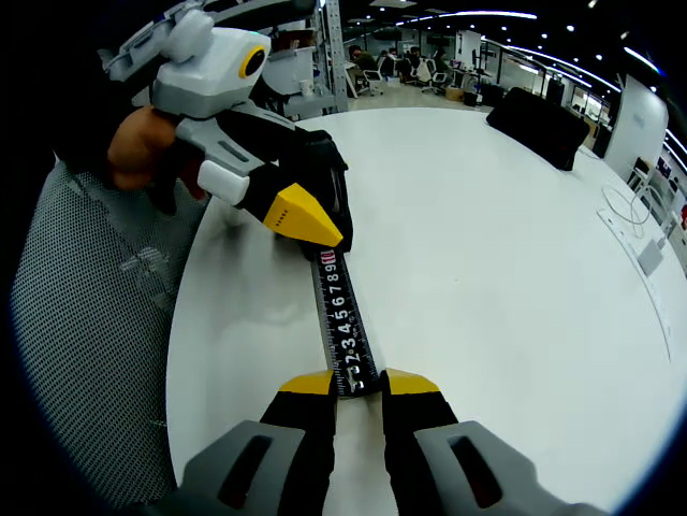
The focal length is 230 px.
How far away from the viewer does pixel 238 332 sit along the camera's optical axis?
0.484 ft

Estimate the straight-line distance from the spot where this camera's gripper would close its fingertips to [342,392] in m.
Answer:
0.021

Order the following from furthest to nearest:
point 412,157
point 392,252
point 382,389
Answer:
point 412,157
point 392,252
point 382,389

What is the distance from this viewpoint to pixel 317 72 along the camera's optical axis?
1067 millimetres

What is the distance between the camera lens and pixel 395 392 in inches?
3.19

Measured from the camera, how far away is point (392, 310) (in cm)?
15.0

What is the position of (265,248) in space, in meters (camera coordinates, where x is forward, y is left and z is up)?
(0.197, 0.079, 0.014)

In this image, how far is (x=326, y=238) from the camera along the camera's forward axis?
145 mm

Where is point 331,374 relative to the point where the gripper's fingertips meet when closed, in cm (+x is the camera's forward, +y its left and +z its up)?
(-2.8, 1.4, 1.0)

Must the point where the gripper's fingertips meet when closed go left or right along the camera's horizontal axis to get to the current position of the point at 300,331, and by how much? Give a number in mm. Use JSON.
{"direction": "left", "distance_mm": 39}

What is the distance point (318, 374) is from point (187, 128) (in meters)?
0.164

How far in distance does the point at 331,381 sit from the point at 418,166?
264 mm

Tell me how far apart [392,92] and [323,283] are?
465.6cm

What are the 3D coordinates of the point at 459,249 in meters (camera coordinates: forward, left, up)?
(0.176, -0.090, 0.012)

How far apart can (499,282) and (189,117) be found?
259mm

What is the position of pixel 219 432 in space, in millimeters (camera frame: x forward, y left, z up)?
(101, 88, -112)

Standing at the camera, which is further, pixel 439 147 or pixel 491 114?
pixel 491 114

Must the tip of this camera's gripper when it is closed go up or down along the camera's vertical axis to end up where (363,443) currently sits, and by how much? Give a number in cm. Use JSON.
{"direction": "down", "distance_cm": 3.9}

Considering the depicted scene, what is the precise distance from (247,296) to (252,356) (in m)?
0.051

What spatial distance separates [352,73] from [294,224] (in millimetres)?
4579

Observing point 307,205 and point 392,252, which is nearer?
point 307,205

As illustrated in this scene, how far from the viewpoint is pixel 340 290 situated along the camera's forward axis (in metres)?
0.150

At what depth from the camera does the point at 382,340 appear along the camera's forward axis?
13.8 cm

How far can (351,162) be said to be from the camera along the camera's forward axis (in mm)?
278

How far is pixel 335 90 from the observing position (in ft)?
2.507

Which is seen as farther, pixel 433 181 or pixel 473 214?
pixel 433 181

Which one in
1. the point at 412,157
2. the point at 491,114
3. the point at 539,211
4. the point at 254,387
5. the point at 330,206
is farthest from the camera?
the point at 491,114
